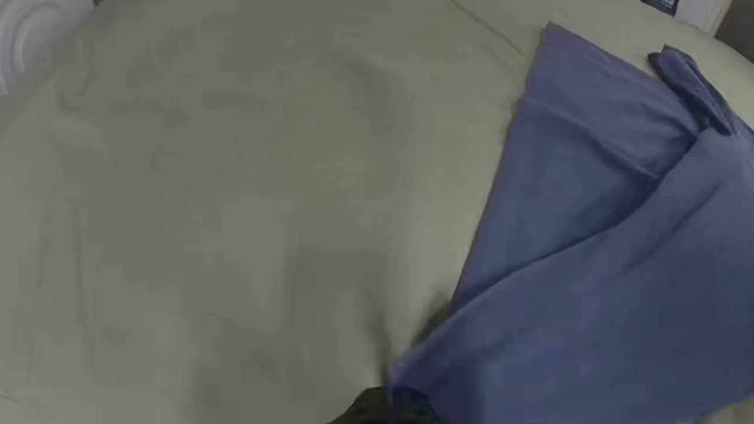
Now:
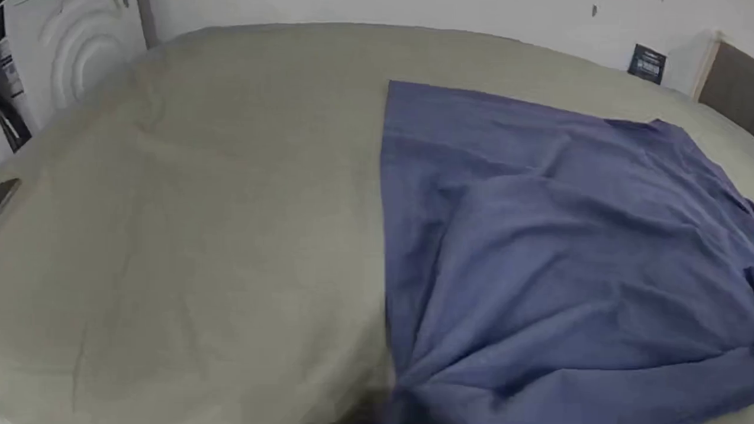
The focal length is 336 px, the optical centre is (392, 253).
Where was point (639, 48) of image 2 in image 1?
out of view
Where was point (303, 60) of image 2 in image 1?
out of view
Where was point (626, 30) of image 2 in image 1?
out of view
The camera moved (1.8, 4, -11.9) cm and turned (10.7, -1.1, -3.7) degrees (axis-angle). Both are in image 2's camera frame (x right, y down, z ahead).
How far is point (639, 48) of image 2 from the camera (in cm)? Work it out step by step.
Match in image 1: out of view, so can't triangulate
Estimated depth: about 90.6 cm
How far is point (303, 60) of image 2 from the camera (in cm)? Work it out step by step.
Match in image 1: out of view, so can't triangulate
Estimated depth: about 55.3 cm
